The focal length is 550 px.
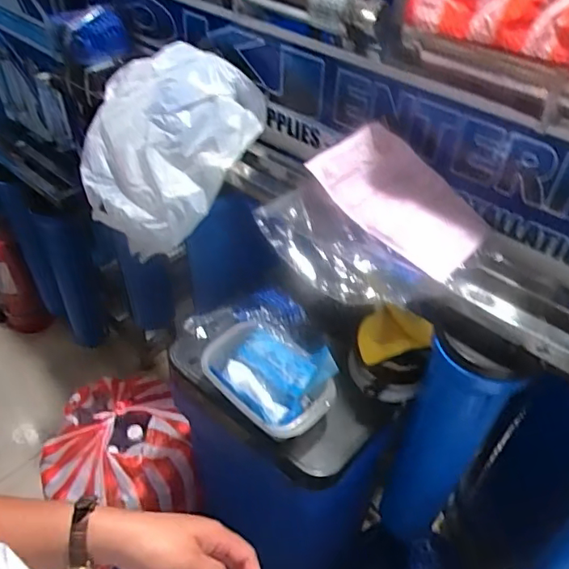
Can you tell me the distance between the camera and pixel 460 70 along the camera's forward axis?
599 millimetres

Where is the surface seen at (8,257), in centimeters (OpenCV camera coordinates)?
(-86.8, -8.5, 172.3)

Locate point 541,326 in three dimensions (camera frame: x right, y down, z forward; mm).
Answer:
(273, 45, 580)

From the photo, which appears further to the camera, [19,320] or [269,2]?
[19,320]

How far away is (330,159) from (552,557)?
60.5 cm

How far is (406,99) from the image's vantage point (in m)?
0.671

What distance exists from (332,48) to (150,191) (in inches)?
12.75

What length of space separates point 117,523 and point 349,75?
1.908ft

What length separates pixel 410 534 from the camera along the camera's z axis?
990 mm

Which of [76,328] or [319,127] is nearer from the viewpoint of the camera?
[319,127]

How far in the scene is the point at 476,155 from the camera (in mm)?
647

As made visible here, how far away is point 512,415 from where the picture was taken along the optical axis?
1.105 metres

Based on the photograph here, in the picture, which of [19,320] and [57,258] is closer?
[57,258]

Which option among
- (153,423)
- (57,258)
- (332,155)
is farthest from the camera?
(57,258)

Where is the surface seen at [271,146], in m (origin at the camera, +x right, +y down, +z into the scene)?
(-0.020, -0.210, 0.836)

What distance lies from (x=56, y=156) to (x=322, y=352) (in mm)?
977

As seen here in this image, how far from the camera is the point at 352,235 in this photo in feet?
2.028

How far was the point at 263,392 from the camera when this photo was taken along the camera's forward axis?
0.730 metres

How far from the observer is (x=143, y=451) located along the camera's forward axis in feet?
3.575

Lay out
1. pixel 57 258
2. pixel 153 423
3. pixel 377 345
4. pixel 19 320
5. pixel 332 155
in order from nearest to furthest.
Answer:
pixel 332 155 → pixel 377 345 → pixel 153 423 → pixel 57 258 → pixel 19 320

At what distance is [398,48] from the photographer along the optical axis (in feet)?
2.162

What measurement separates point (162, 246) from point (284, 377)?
289 millimetres

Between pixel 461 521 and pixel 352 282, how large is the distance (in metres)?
0.952
